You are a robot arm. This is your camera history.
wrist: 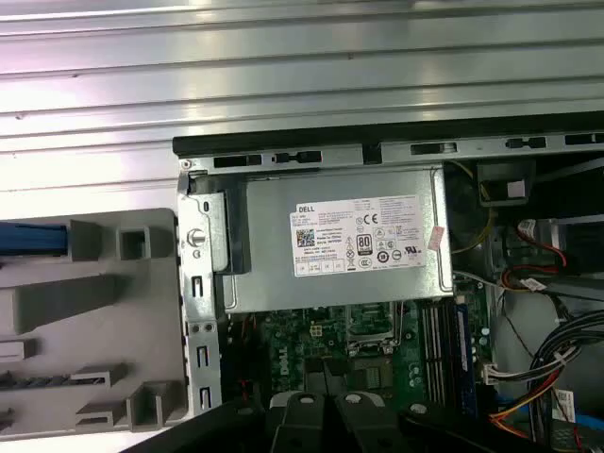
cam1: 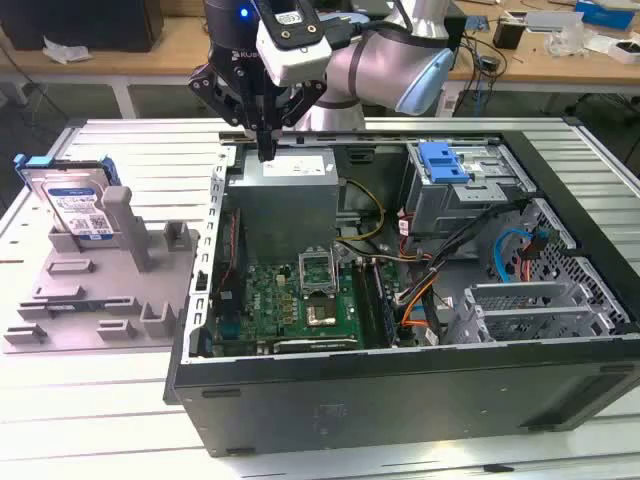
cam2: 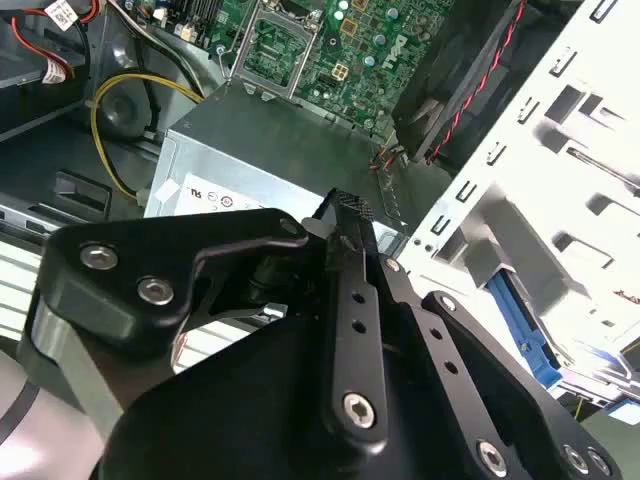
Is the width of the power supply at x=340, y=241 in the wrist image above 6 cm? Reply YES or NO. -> YES
